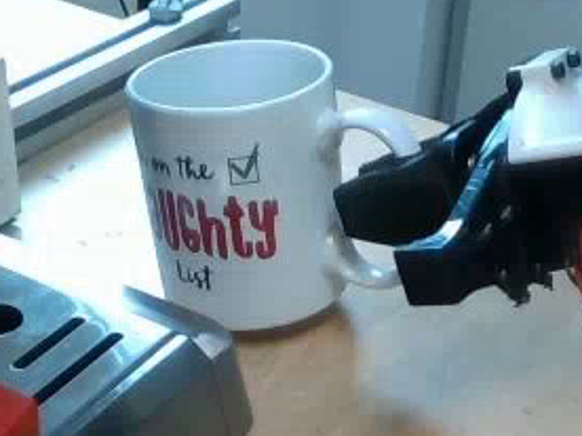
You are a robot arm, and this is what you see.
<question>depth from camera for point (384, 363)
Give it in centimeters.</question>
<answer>51.9 centimetres</answer>
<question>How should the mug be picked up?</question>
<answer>Grip the handle firmly, keep upright</answer>
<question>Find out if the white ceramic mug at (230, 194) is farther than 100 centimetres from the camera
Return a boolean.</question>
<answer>False</answer>
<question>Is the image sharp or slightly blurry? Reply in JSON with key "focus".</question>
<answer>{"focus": "slightly blurry"}</answer>
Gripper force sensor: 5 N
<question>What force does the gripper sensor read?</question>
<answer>The gripper force sensor reads 5 N.</answer>
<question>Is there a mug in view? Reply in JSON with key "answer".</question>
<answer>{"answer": "yes"}</answer>
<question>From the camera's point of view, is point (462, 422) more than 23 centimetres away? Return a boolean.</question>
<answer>True</answer>
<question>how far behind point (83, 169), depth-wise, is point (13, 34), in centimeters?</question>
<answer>13.9 centimetres</answer>
